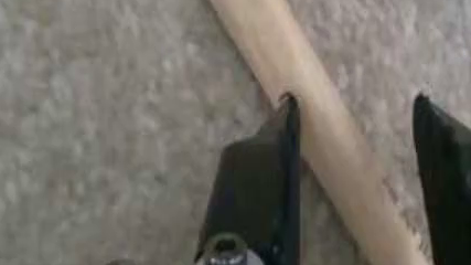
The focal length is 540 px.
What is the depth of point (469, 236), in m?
0.096
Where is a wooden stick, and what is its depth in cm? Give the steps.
Position in the image: (247, 0)
Opposite edges: (255, 75), (309, 43)
Size in pixels = sqrt((309 - 255)**2 + (75 - 43)**2) = 63 px
Physical size ~ 1.6 cm
Distance from the camera = focal length * physical size / size in pixels = 540 * 1.6 / 63 = 13.7 cm
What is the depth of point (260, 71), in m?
0.138
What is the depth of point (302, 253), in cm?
13.4
